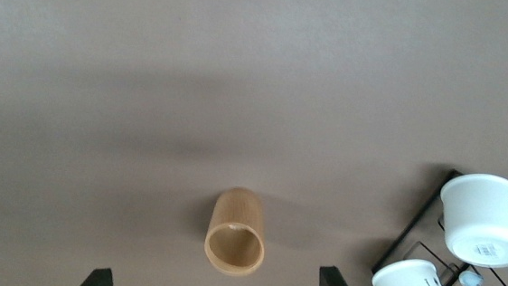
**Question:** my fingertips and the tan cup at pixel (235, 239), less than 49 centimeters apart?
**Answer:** Yes.

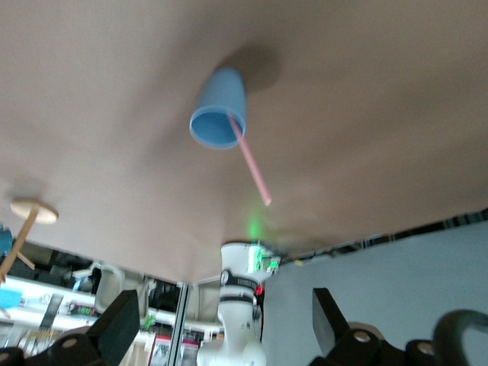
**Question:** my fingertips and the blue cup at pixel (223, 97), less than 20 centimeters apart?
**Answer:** No.

